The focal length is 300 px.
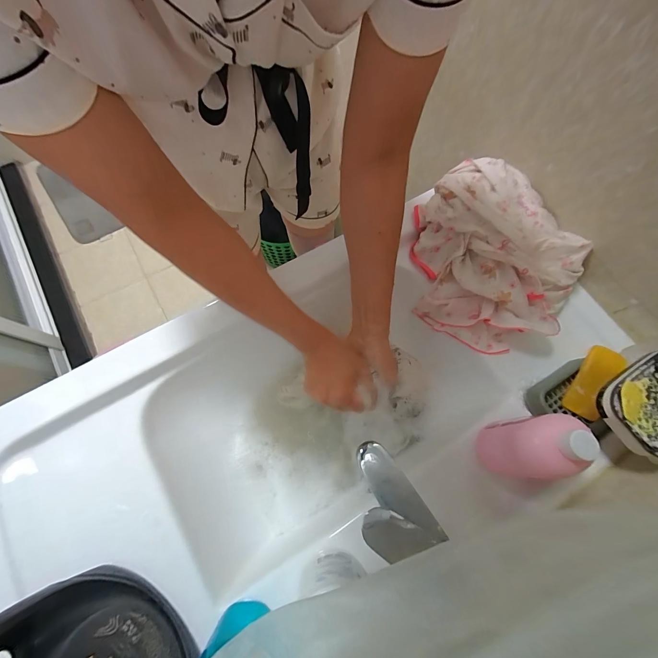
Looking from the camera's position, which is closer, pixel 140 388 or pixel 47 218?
pixel 140 388

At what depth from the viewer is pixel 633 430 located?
0.324m

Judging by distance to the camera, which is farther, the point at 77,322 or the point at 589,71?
the point at 77,322

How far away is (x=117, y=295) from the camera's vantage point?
131.4 centimetres

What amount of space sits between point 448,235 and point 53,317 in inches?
58.16

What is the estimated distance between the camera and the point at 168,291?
1.301 m

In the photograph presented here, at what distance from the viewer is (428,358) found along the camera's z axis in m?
0.512

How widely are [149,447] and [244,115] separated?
457 millimetres

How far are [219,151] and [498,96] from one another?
0.418 metres

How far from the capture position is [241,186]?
18.77 inches

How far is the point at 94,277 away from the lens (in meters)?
1.319

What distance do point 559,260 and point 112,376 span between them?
2.164 ft

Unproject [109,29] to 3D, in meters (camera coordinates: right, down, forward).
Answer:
(-0.134, -0.182, 0.182)

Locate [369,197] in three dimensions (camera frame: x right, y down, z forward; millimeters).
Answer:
(47, -154, 353)

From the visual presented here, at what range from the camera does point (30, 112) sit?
189mm

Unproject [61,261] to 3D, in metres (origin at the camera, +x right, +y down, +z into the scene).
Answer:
(-1.175, -0.295, 1.315)

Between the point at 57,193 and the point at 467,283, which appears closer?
the point at 467,283

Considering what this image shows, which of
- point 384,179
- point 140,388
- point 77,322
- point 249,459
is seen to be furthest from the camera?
point 77,322

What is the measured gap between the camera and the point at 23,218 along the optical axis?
1346 millimetres

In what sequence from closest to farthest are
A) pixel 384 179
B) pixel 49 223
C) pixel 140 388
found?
pixel 384 179
pixel 140 388
pixel 49 223

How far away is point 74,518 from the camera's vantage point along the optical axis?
14.55 inches

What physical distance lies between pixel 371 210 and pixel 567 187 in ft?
1.006

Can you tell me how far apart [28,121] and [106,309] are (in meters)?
1.334
